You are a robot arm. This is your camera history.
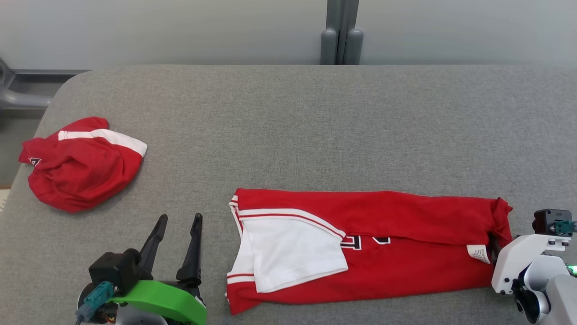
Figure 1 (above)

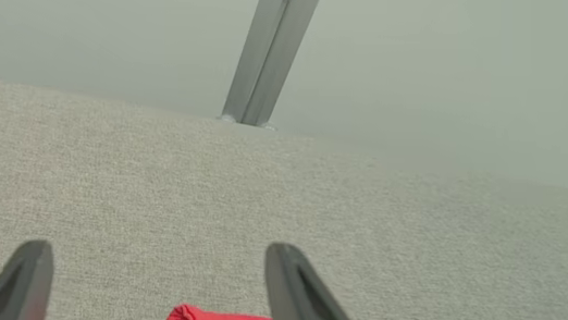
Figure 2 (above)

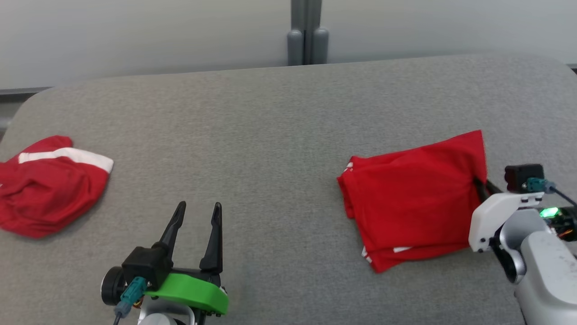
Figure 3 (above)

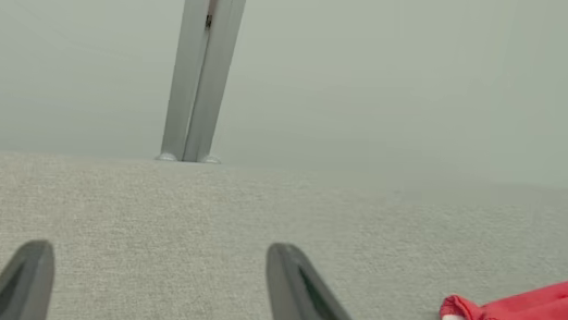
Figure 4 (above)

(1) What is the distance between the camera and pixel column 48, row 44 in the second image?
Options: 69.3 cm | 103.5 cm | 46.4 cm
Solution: 69.3 cm
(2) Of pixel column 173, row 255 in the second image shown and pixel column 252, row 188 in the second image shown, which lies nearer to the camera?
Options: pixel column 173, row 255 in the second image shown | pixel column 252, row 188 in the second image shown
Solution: pixel column 173, row 255 in the second image shown
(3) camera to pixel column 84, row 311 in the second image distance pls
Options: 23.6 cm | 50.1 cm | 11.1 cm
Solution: 23.6 cm
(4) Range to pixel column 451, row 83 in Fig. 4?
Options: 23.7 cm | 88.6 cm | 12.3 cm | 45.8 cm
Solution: 88.6 cm
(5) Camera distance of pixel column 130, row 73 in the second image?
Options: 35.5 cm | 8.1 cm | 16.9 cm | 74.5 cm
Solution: 74.5 cm
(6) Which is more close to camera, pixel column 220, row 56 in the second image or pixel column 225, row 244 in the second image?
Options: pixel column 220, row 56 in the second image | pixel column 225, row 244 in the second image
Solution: pixel column 225, row 244 in the second image
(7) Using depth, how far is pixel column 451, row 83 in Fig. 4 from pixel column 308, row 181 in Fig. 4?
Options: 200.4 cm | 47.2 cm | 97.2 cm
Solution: 47.2 cm
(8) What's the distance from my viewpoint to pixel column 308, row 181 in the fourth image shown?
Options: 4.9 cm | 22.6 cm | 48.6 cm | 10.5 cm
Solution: 48.6 cm
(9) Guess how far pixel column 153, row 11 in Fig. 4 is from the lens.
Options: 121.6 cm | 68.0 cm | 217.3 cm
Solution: 68.0 cm
